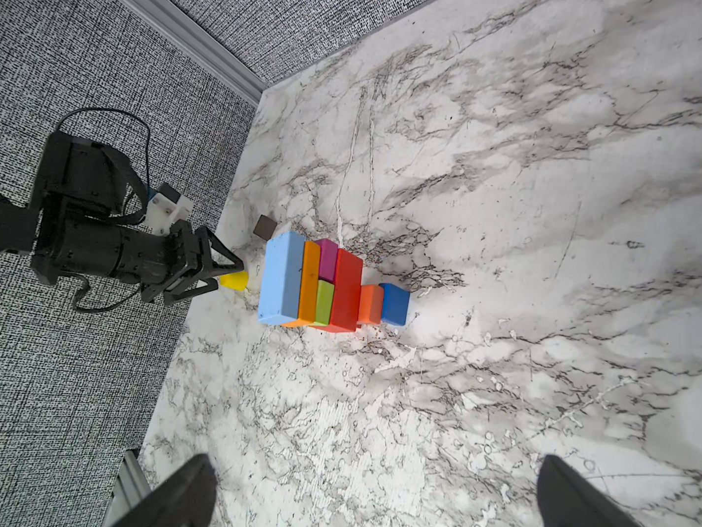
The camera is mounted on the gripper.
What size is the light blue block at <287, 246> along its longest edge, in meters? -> 0.062 m
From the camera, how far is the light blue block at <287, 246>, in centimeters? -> 23.7 cm
